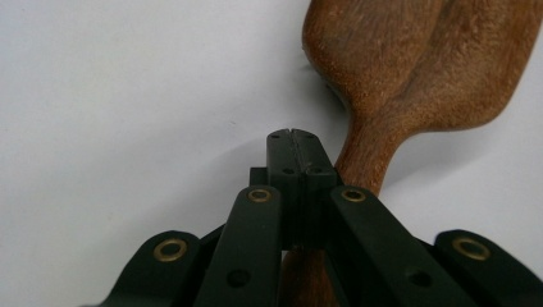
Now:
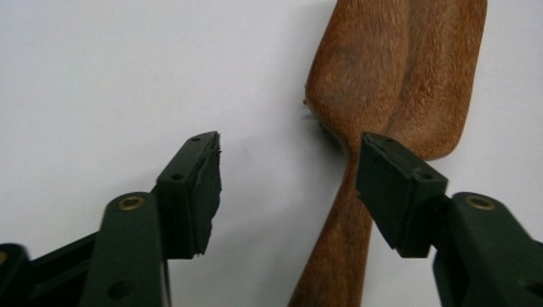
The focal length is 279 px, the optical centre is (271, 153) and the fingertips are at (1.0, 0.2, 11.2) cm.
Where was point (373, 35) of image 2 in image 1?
out of view
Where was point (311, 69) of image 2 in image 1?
[312, 2]
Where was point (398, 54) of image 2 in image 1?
out of view
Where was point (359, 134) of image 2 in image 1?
[367, 93]
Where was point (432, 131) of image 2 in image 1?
[470, 90]
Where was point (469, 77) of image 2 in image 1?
[538, 11]
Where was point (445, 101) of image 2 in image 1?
[496, 47]
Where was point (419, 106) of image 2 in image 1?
[457, 54]
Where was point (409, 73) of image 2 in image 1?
[448, 5]
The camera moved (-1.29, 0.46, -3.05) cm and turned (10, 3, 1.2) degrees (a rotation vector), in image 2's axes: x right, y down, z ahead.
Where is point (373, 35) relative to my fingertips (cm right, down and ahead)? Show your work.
Match in image 1: out of view, so can't triangulate
Estimated depth ≈ 14.4 cm
Right of the camera = (x − centre x) × depth / focal length = (373 − 271) × 14.4 / 279 = 5.3 cm
Down from the camera = (y − centre y) × depth / focal length = (35 − 153) × 14.4 / 279 = -6.1 cm
Offset = (right, down, depth) − fingertips = (5.3, -6.1, 14.4) − (1.0, 0.2, 11.2) = (4.3, -6.3, 3.2) cm
If I closed now, would that point be between the fingertips? no
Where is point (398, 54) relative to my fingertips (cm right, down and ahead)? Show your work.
Match in image 1: out of view, so can't triangulate
Estimated depth ≈ 13.9 cm
Right of the camera = (x − centre x) × depth / focal length = (398 − 271) × 13.9 / 279 = 6.3 cm
Down from the camera = (y − centre y) × depth / focal length = (54 − 153) × 13.9 / 279 = -4.9 cm
Offset = (right, down, depth) − fingertips = (6.3, -4.9, 13.9) − (1.0, 0.2, 11.2) = (5.3, -5.1, 2.7) cm
If I closed now, would that point be between the fingertips? no
